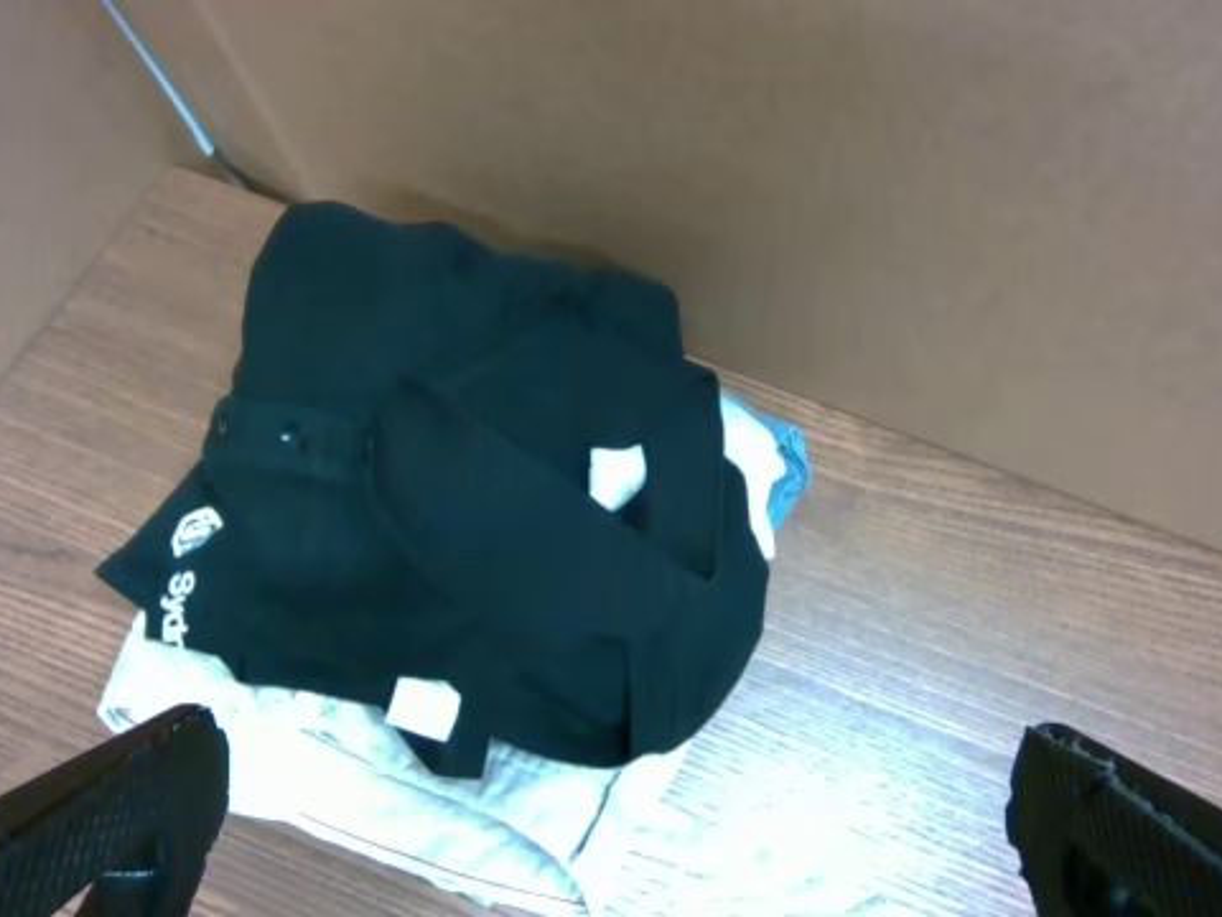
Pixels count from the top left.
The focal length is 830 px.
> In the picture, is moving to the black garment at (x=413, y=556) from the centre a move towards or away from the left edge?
towards
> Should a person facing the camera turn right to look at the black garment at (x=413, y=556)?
yes
